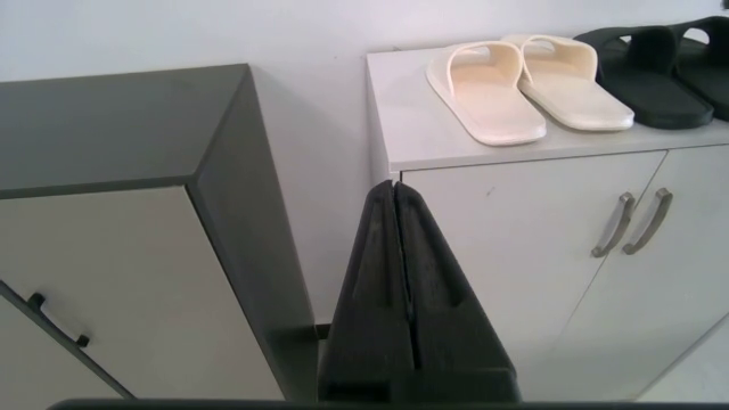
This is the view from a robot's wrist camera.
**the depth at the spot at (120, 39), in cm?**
The spot at (120, 39) sits about 60.6 cm away.

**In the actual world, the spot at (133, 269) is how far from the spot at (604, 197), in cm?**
That's roughly 54.0 cm.

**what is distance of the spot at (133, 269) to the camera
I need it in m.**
I'd estimate 0.438 m.

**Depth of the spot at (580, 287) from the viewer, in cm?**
Maybe 49.9 cm.

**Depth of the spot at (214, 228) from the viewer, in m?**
It's roughly 0.415 m from the lens.

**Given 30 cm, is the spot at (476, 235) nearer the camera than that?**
no

